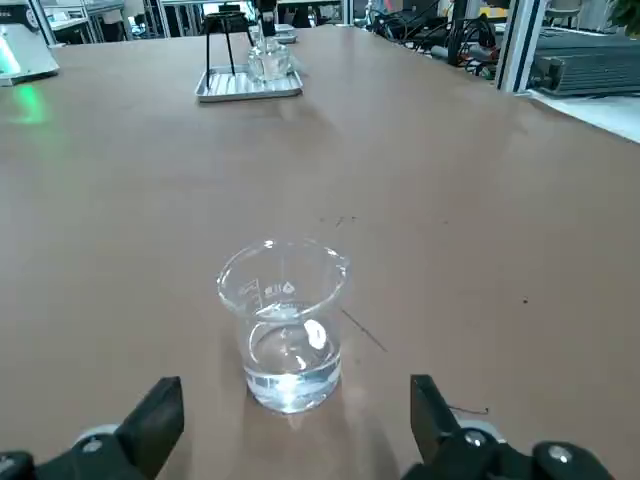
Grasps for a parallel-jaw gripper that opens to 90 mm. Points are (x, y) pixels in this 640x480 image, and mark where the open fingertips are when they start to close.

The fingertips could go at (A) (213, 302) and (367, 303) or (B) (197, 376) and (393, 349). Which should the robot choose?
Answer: A

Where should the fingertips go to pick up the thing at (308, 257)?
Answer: [[204, 327], [369, 303]]

